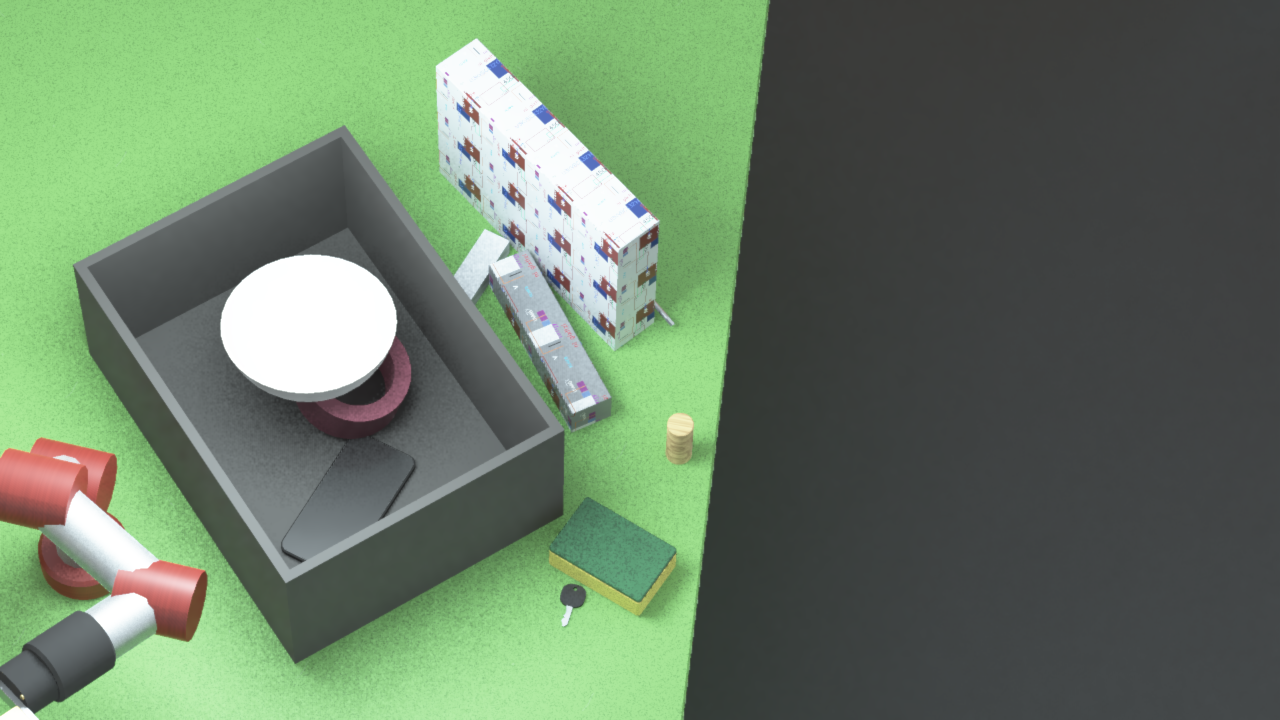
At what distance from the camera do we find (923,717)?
447.9 centimetres

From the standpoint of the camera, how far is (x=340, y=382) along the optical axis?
12.617 feet

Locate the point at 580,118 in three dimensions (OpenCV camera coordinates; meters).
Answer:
(-0.061, -0.248, 4.119)

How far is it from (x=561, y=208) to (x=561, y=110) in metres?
0.28

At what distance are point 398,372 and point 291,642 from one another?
298mm

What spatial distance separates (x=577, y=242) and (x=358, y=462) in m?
0.30

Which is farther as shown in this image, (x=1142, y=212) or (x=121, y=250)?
(x=1142, y=212)

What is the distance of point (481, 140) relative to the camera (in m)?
3.94

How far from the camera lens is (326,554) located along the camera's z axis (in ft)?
12.04

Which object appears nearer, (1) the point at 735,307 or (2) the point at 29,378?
(2) the point at 29,378

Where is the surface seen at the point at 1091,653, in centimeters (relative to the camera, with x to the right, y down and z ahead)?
(50.8, 33.0, 452.4)

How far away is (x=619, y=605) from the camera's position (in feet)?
12.61

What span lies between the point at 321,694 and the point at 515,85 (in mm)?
620

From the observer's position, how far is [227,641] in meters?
3.81

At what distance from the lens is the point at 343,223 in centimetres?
403.2

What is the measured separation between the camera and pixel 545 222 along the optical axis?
12.883 feet

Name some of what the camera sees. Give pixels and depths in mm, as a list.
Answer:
- cylinder (679, 438): 3874 mm
- bowl (308, 327): 3887 mm

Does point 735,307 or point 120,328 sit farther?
point 735,307
